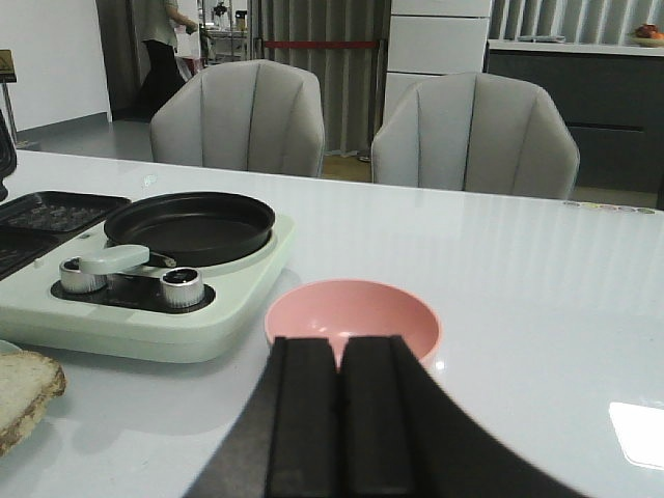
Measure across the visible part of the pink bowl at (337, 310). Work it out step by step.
Real span ~ 13.1 cm
Edge pixels: (265, 321), (440, 323)
Span in pixels = sqrt((440 - 265)**2 + (323 - 321)**2) = 175 px
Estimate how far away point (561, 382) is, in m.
0.413
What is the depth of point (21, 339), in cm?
40.3
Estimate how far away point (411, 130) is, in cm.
127.1
